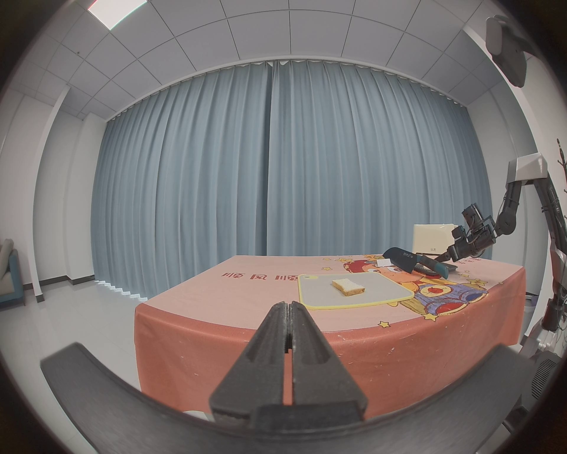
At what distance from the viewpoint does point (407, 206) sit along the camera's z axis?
120.2 centimetres

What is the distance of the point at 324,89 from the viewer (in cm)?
126.6

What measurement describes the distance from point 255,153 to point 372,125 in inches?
45.92

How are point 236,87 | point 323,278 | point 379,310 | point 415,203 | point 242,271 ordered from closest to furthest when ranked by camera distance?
point 379,310 < point 323,278 < point 242,271 < point 415,203 < point 236,87

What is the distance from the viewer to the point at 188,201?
132.5cm

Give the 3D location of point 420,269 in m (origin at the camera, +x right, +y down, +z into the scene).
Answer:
(0.431, 0.137, 0.373)

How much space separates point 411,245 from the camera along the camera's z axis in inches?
47.34

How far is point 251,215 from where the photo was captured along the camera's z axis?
49.26 inches

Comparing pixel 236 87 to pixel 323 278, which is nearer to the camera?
pixel 323 278

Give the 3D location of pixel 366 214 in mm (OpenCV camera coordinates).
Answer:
(714, -98, 1221)

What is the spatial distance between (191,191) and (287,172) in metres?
0.92

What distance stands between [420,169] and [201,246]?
224.8cm

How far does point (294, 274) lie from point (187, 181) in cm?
141.2

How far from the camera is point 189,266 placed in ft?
4.28

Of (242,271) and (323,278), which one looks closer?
(323,278)

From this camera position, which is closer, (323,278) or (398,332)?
(398,332)

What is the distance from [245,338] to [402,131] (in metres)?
1.97

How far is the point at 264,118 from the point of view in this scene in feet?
4.19

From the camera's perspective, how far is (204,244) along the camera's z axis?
1.31 metres

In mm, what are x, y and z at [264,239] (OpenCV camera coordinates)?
(-156, 115, 1270)

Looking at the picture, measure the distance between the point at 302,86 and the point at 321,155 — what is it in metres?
0.87

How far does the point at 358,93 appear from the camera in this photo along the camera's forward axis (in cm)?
123.2

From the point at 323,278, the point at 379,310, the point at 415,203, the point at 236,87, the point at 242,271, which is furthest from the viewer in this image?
the point at 236,87
